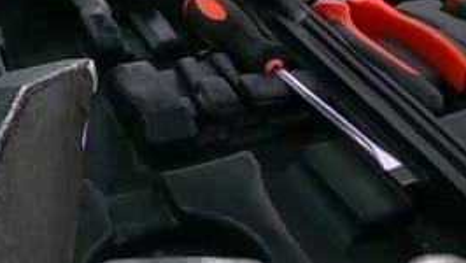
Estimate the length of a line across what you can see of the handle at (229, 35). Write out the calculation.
True size ≈ 2.3 cm
Opposite edges: (216, 49), (250, 16)
Size in the image = √((250 − 216)² + (49 − 16)²) = 47 px
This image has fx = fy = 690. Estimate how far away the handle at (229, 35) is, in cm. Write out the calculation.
Distance from the camera = focal length × true size / size in the image = 690 × 2.3 / 47 = 33.8 cm
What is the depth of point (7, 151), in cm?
6.9
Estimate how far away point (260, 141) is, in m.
0.276
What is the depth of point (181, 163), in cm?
26.2
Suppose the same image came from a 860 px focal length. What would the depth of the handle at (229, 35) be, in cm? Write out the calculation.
Distance from the camera = focal length × true size / size in the image = 860 × 2.3 / 47 = 42.1 cm
